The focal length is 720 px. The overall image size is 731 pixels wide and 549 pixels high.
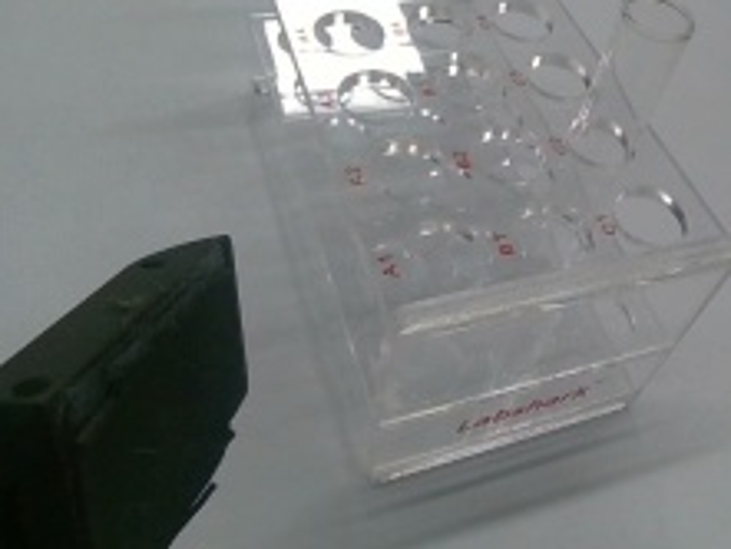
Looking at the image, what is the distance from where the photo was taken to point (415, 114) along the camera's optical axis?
6.51 inches

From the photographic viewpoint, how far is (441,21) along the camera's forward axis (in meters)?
0.188

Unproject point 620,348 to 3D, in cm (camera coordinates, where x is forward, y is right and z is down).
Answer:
(16.4, 6.1, 1.8)

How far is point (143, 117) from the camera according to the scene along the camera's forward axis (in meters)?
0.259

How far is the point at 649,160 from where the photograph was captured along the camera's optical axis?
0.160m

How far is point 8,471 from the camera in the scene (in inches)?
2.63

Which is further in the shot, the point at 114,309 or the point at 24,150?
the point at 24,150

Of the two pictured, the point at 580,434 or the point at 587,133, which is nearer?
the point at 587,133

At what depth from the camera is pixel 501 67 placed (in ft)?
0.585

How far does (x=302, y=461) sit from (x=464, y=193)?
83 millimetres

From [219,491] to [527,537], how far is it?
7.6 centimetres

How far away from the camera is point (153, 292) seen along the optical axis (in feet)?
0.273

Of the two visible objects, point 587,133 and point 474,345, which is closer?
point 474,345

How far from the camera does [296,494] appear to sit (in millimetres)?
182

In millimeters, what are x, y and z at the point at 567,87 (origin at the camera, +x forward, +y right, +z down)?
(176, 51, -48)

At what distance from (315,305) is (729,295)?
0.135m

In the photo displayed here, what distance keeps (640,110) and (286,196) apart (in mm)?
128
